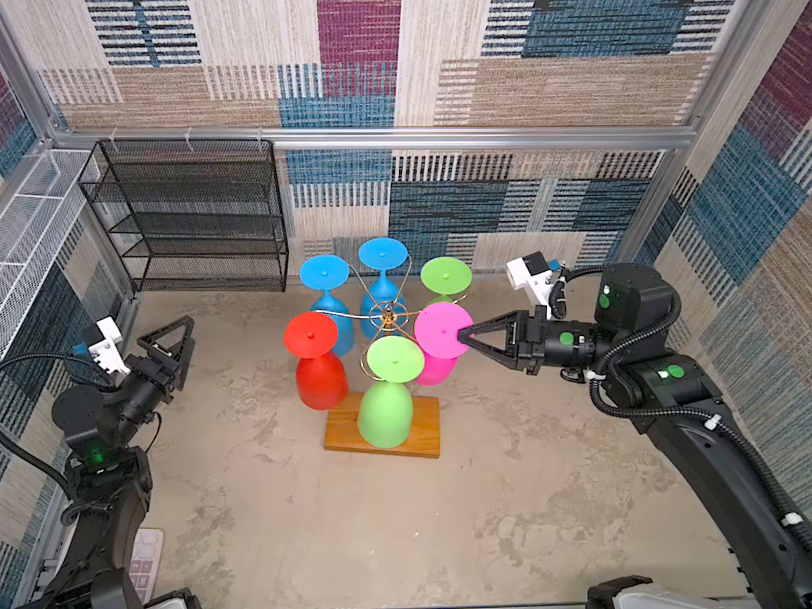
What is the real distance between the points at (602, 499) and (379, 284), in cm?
54.4
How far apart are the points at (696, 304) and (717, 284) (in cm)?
7.3
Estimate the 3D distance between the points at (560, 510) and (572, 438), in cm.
14.8
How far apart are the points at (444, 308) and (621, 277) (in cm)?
20.5
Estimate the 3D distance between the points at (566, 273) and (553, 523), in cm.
46.7
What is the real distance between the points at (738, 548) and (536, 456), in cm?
46.4
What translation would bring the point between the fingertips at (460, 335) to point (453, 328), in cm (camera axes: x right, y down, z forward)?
-0.8, -0.9, 0.3
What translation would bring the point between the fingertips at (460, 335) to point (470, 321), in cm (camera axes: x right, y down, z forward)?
1.3, -1.8, 0.1
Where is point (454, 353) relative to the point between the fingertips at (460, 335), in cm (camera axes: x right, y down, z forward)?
-0.9, 2.3, -0.9
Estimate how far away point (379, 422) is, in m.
0.725
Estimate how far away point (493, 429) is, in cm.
97.5
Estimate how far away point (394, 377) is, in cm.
64.3
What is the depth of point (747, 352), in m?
0.858
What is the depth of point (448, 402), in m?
1.013
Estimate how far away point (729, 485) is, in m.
0.449
